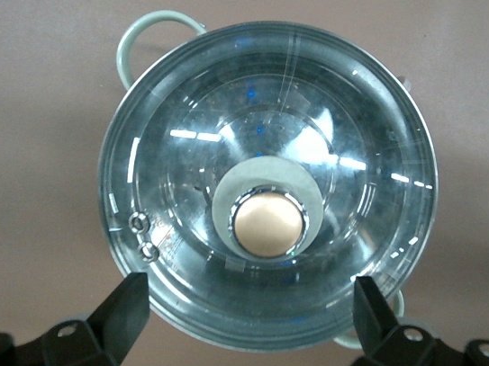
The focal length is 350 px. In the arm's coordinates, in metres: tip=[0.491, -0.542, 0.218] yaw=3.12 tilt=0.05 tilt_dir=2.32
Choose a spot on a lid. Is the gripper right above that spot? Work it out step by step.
Lid: pixel (267, 172)
Going straight down, the gripper lands at: (253, 266)
Offset right in the image ≈ 0.010 m
Offset up in the image ≈ 0.050 m
Image right, in the arm's axes = (cos(yaw), sin(yaw)) = (cos(3.12), sin(3.12)) = (-1.000, 0.022)
Image up, in the arm's axes = (-sin(yaw), cos(yaw)) = (-0.022, -1.000)
Move = offset right · image right + offset up · image up = 0.010 · (-1.000, 0.022) + 0.050 · (-0.022, -1.000) = (-0.011, -0.050) m
Goal = tip + move = (0.491, -0.542) + (-0.011, -0.050) = (0.480, -0.592) m
Length of the move = √((-0.011)² + (-0.050)²) = 0.051 m
Lined up (within 0.02 m)? 0.051 ≥ 0.02, so no
